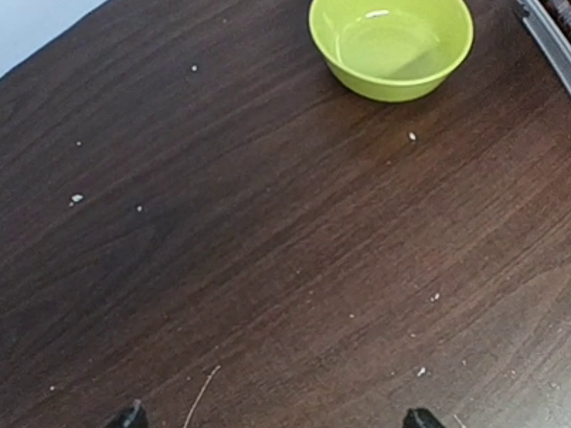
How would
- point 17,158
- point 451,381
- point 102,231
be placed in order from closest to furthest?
point 451,381
point 102,231
point 17,158

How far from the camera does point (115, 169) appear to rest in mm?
344

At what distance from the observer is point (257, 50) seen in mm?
367

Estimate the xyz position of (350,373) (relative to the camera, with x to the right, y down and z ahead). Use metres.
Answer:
(0.040, 0.097, 0.279)

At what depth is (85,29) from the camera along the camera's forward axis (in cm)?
40.0

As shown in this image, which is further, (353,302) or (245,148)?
(245,148)

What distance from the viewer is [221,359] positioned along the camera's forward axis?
29.0cm

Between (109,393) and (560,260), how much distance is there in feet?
1.03

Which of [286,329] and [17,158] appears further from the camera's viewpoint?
[17,158]

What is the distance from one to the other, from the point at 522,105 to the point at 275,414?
0.918 feet

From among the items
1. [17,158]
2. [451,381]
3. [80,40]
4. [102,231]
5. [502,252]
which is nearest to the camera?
[451,381]

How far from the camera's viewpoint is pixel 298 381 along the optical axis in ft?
0.92

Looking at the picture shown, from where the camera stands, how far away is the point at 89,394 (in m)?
0.29

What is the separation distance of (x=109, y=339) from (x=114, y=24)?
0.28m

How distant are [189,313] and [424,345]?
151mm

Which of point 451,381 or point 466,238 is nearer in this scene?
point 451,381

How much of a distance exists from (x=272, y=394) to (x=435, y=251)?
13.7cm

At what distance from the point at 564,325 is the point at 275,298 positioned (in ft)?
0.63

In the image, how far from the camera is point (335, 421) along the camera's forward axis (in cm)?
27.0

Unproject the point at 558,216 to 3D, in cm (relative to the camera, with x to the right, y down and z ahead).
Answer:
(19.0, 0.3, 29.5)

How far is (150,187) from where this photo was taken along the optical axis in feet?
1.10

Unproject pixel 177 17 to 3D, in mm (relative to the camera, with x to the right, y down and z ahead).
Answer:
(-95, -173, 389)

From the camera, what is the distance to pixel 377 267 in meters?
0.30
